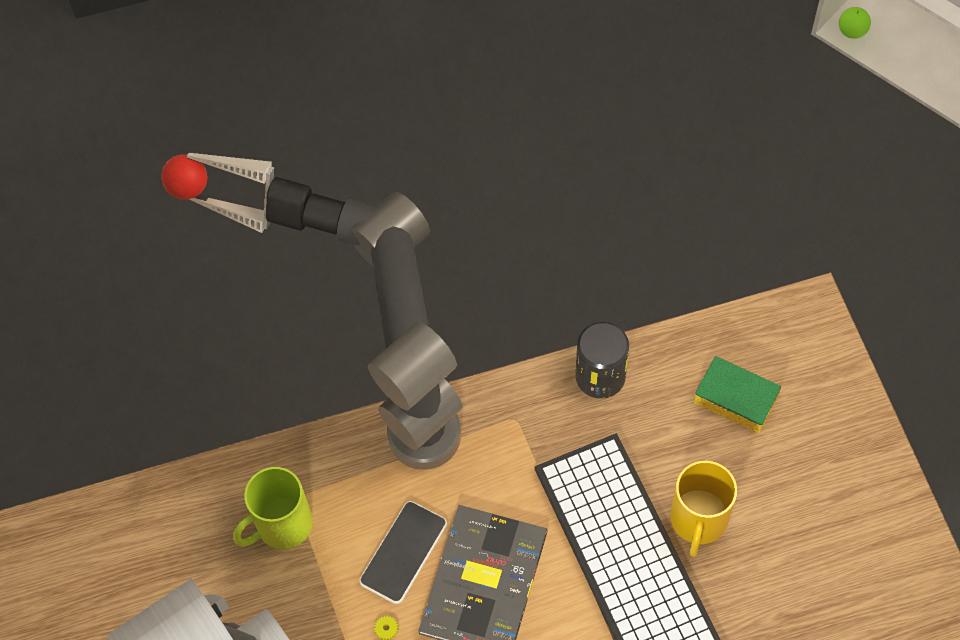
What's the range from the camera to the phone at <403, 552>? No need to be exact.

2.3 m.

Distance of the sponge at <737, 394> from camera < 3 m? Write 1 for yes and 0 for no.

1

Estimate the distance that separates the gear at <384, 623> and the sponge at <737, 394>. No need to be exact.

0.6 m.

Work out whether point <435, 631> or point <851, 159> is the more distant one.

Point <851, 159>.

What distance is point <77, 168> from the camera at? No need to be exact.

3.4 m.

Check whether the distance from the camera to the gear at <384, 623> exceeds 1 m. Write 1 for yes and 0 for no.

1

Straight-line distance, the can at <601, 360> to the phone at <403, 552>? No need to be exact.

0.4 m.

